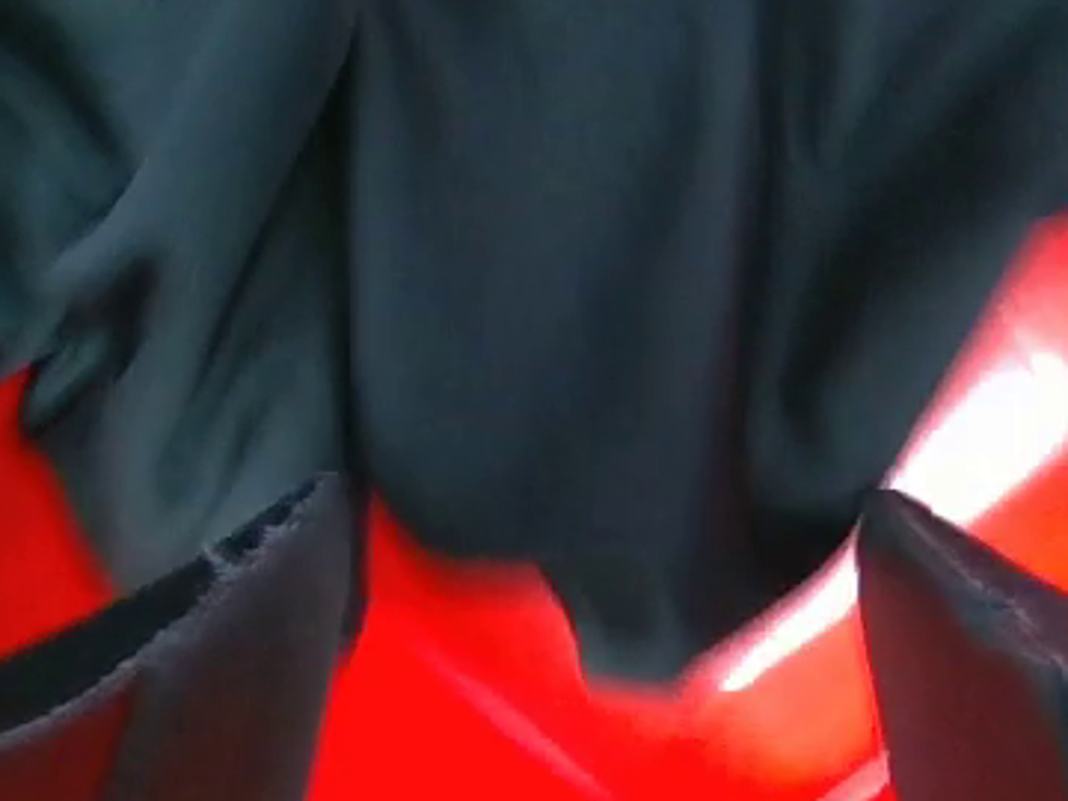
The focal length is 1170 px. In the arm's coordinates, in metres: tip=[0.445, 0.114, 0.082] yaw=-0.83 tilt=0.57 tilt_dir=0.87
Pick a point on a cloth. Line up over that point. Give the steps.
Cloth: pixel (511, 84)
Spot straight below the gripper: (611, 508)
Error right in the picture ≈ -0.011 m
Error up in the picture ≈ 0.053 m
Picture right, in the arm's axes = (cos(yaw), sin(yaw)) = (cos(-0.83), sin(-0.83)) = (0.675, -0.738)
Picture up, in the arm's axes = (-sin(yaw), cos(yaw)) = (0.738, 0.675)
Move = error right × picture right + error up × picture up = -0.011 × (0.675, -0.738) + 0.053 × (0.738, 0.675) = (0.032, 0.044) m
Target = tip + move = (0.445, 0.114) + (0.032, 0.044) = (0.477, 0.158) m
Length of the move = √(0.032² + 0.044²) = 0.054 m
Lined up to begin with (within 0.02 m)? 0.054 ≥ 0.02, so no
